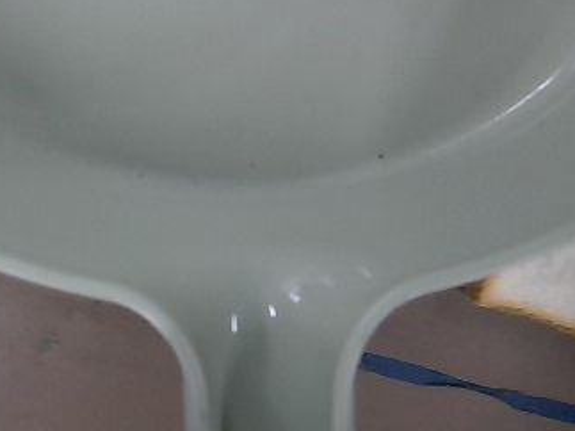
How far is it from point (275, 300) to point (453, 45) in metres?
0.088

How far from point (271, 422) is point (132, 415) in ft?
0.865

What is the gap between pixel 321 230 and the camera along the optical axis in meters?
0.188

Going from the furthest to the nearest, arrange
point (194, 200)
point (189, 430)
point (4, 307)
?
point (4, 307)
point (194, 200)
point (189, 430)

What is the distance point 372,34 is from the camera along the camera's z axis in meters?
0.216

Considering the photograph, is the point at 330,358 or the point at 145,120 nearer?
the point at 330,358

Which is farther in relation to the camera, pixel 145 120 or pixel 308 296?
pixel 145 120

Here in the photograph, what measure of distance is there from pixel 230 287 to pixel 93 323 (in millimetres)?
237

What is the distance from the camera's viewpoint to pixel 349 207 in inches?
7.80

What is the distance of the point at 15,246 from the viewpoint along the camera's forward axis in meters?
0.162

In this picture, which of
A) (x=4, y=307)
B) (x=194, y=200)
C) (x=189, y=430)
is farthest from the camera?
(x=4, y=307)

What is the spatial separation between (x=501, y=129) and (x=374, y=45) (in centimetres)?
3.8

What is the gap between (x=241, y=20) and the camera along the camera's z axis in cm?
21.4

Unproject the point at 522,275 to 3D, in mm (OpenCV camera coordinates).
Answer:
(107, 28, 390)

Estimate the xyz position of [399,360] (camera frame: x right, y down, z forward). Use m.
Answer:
(0.055, 0.071, 0.410)

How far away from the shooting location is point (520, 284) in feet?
1.282

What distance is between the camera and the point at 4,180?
0.606 ft

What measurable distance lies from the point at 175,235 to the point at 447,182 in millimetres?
65

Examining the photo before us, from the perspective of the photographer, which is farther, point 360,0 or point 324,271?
point 360,0

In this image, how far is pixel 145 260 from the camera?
6.76 inches

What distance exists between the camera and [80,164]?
0.668ft

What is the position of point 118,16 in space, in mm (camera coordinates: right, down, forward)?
(-43, -51, 209)

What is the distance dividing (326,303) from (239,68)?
0.076 m
